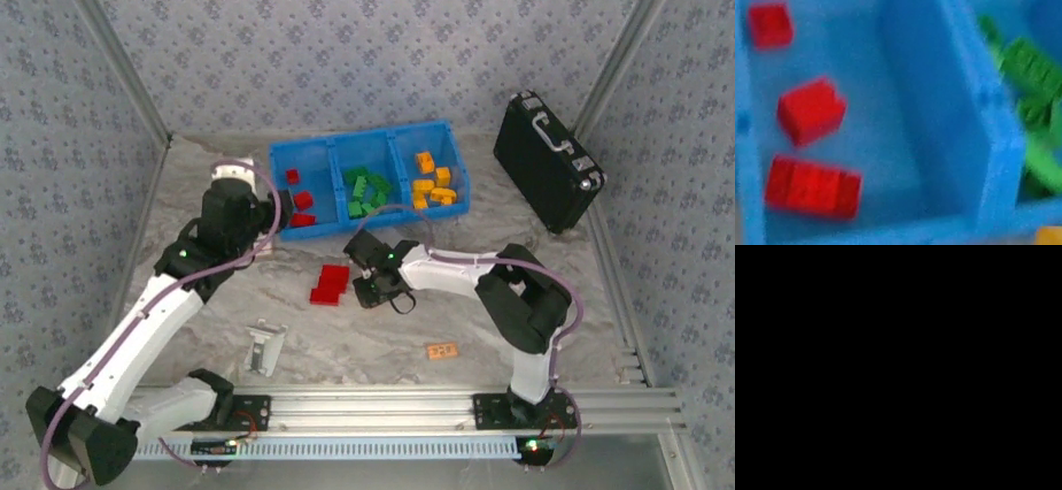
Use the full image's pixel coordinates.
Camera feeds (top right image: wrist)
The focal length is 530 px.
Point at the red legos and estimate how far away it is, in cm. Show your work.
Pixel: (809, 111)
Endpoints: (782, 125), (842, 95)
Span in pixels = sqrt((842 - 782)^2 + (125 - 95)^2) = 67 px
Real span: about 5.0 cm
Depth = focal length * real span / span in pixels = 530 * 5.0 / 67 = 39.6 cm
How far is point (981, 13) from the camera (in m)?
0.506
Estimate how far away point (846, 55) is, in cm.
45.1
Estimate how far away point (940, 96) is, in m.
0.358
